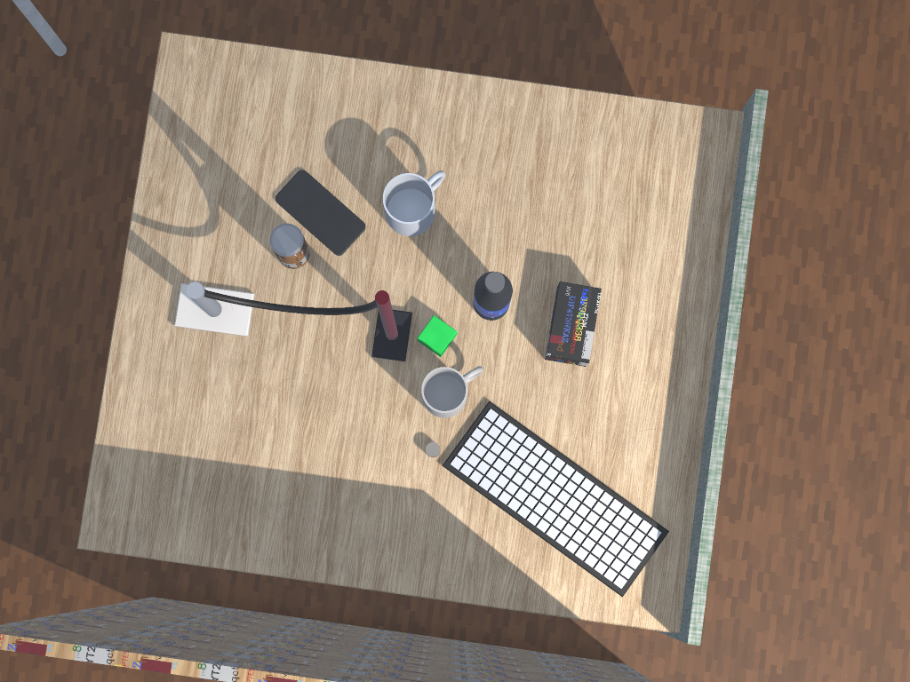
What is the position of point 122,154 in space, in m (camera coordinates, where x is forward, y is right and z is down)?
(3.847, -0.724, -0.405)

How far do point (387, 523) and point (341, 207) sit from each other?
0.52 meters

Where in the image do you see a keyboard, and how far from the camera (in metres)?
[555,498], 2.850 metres

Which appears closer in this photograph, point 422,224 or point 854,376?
point 422,224

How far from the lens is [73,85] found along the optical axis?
3864mm

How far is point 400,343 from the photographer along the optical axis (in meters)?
2.88

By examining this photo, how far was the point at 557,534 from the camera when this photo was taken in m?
2.84

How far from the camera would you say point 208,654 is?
8.045 ft

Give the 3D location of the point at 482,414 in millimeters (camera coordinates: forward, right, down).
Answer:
(2865, 44, 119)

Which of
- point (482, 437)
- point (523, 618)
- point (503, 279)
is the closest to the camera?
point (503, 279)

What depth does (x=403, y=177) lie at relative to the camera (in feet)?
9.26

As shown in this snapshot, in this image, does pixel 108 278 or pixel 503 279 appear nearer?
pixel 503 279

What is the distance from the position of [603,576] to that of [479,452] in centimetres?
28.2

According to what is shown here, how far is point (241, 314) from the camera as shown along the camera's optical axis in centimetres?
288.1

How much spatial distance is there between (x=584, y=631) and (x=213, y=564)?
1.13 meters

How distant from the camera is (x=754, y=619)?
12.266ft

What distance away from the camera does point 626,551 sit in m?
2.84

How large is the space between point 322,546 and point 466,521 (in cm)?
23.6
